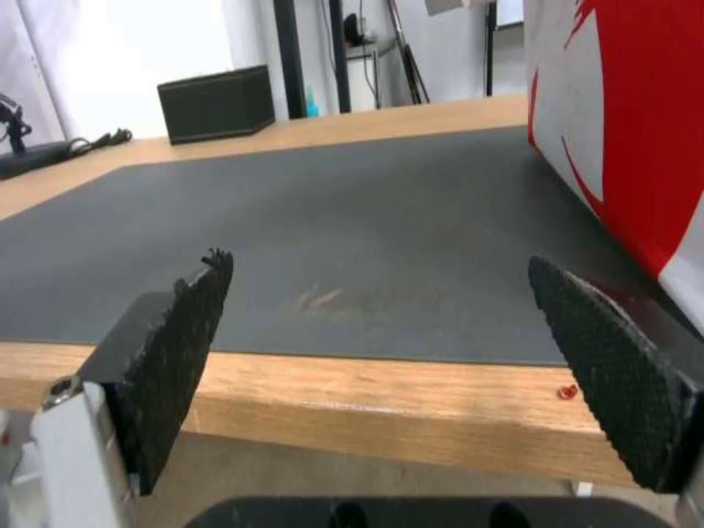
distance from camera to point (650, 313) (centimetres) ... 9
point-to-point distance the dark mat seen at (330, 218)–the small red scrap seen at (566, 393) (centimetres) ... 23
camera-nearest of the dark mat seen at (330, 218) and point (441, 385) ... point (441, 385)
direct distance point (441, 385)–point (456, 50) (centimetres) ... 298
the small red scrap seen at (566, 393) range from camera (centimetres) ... 17
